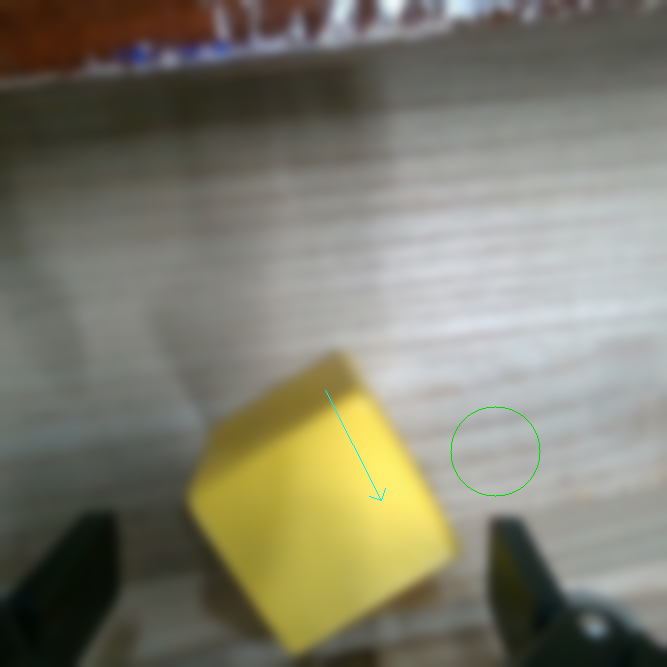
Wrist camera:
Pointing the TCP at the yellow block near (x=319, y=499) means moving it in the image up.
